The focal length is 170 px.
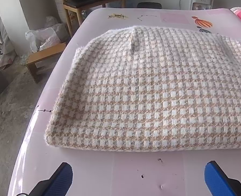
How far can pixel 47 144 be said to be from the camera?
0.243 meters

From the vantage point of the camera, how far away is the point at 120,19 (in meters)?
0.517

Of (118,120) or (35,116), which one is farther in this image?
(35,116)

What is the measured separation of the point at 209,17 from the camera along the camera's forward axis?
1.666ft

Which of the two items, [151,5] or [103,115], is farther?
[151,5]

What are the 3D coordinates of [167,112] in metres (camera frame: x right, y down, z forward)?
(0.063, 0.018, 0.215)

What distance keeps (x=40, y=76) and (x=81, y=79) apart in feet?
3.425

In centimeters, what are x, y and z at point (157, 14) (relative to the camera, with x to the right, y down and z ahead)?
(12.4, -30.8, 54.2)

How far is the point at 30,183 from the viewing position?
0.673ft

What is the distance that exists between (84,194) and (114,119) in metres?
0.114

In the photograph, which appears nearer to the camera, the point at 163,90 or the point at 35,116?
the point at 163,90

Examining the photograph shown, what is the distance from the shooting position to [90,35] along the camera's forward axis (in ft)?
1.504

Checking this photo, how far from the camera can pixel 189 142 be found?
7.48 inches

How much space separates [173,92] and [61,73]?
249 millimetres

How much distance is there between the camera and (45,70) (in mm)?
1110

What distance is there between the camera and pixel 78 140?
0.216 metres

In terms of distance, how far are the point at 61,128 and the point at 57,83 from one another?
0.142m
